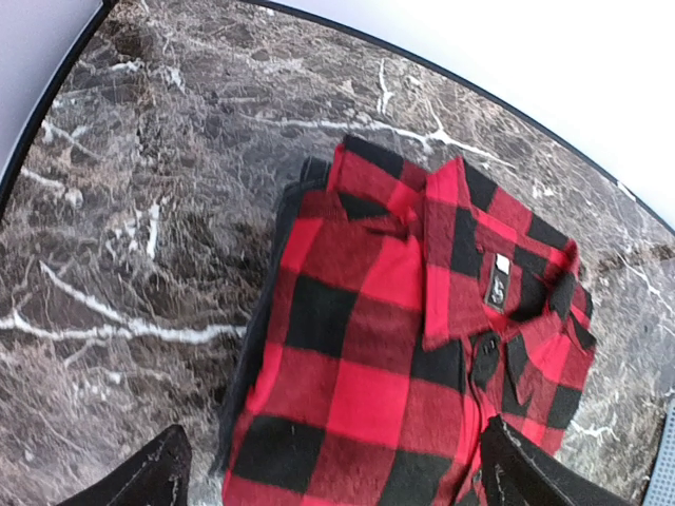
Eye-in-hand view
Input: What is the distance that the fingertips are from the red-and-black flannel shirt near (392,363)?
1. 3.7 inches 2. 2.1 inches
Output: 1
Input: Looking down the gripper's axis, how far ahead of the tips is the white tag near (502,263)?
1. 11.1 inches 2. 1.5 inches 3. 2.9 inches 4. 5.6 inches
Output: 4
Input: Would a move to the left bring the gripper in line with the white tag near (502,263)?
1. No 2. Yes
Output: 1
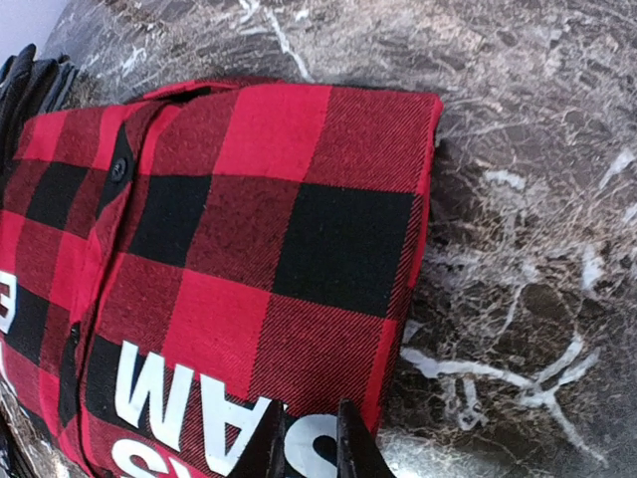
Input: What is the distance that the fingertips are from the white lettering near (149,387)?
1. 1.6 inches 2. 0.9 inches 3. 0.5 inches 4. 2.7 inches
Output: 4
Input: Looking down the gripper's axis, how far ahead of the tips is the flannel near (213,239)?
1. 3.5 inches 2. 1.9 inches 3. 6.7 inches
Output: 2
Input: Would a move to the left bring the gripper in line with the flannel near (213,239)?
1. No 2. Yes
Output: 2
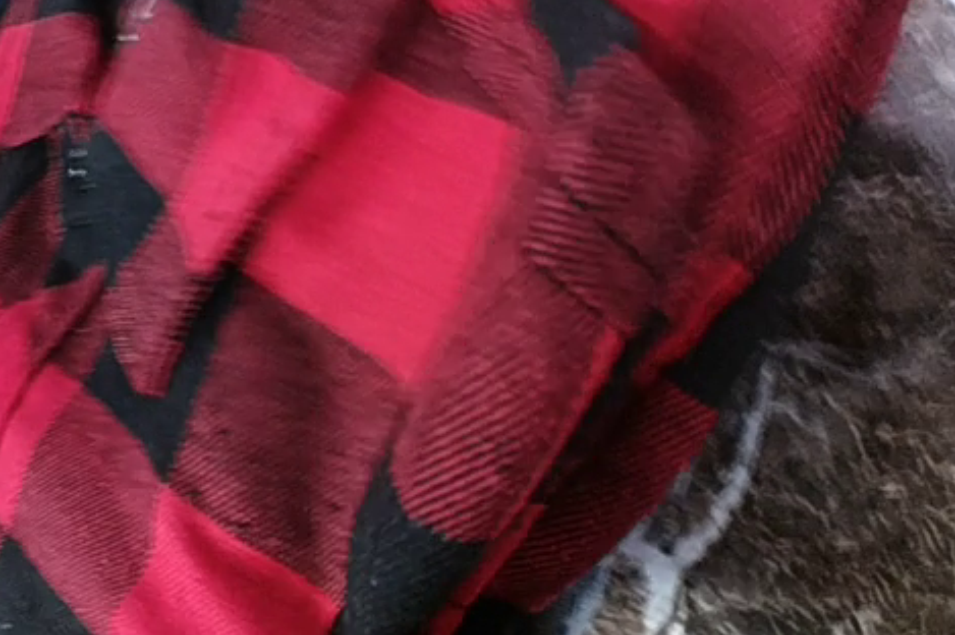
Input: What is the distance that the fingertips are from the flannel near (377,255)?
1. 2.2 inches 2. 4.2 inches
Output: 1
